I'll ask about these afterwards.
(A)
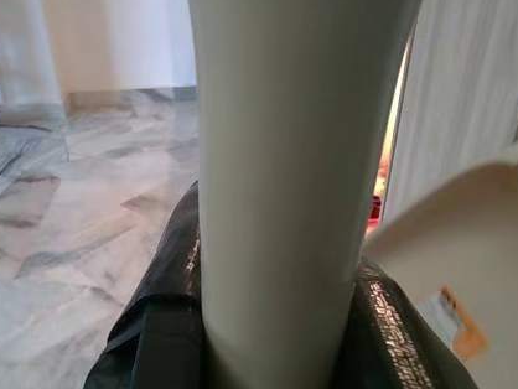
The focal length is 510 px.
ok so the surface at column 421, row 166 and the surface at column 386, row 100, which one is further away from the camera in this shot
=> surface at column 421, row 166
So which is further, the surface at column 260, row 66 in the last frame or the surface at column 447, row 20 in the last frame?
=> surface at column 447, row 20 in the last frame
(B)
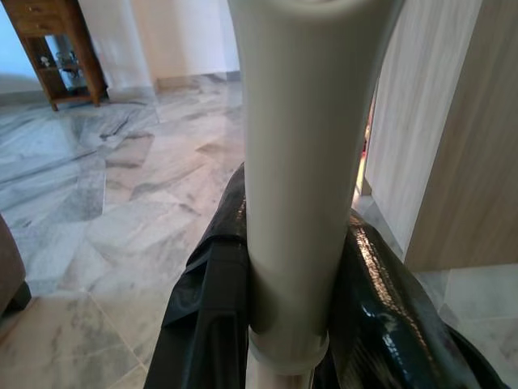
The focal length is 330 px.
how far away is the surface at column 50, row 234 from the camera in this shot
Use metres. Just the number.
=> 1.246
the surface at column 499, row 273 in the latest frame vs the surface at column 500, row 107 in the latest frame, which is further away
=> surface at column 499, row 273 in the latest frame
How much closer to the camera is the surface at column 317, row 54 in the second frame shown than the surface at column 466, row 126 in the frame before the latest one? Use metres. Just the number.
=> 0.779
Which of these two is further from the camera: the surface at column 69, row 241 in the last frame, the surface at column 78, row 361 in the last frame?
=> surface at column 69, row 241 in the last frame
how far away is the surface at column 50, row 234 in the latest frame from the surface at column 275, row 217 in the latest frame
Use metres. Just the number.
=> 1.442
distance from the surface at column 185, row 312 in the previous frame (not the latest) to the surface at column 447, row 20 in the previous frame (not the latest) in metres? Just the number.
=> 0.933
